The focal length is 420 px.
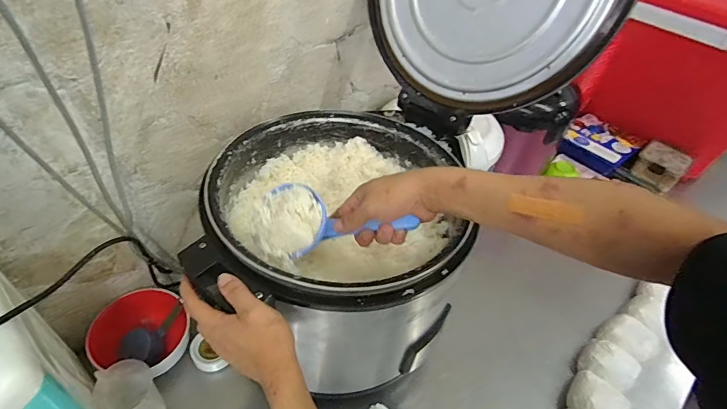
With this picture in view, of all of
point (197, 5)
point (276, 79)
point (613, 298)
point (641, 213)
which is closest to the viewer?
point (641, 213)

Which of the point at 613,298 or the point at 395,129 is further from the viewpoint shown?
the point at 613,298

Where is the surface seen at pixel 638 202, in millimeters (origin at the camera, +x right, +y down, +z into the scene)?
(245, -1, 390)

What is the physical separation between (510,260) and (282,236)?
0.54m

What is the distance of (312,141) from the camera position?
2.326 feet

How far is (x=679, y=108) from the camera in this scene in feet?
3.64

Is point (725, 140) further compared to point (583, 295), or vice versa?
point (725, 140)

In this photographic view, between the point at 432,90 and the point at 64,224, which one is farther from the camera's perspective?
the point at 432,90

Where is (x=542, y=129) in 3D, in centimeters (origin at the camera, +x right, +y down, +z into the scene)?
(37.3, -15.7, 90.9)

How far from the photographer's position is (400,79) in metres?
0.70

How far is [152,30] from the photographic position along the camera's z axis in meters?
0.50

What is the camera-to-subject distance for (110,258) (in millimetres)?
617

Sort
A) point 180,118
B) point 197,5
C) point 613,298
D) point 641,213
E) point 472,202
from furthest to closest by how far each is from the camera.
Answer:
point 613,298, point 180,118, point 197,5, point 472,202, point 641,213

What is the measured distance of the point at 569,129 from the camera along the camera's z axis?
3.776ft

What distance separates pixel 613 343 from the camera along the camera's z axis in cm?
73.5

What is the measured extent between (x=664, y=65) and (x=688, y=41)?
78mm

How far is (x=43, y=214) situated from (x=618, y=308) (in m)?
0.93

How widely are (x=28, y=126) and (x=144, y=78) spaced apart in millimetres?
140

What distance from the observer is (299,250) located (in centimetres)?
49.0

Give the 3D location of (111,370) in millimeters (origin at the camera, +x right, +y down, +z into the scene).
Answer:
(-345, 227, 550)

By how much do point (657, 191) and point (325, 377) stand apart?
92.6cm

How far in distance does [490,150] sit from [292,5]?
1.402 ft

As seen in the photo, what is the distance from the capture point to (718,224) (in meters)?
0.37
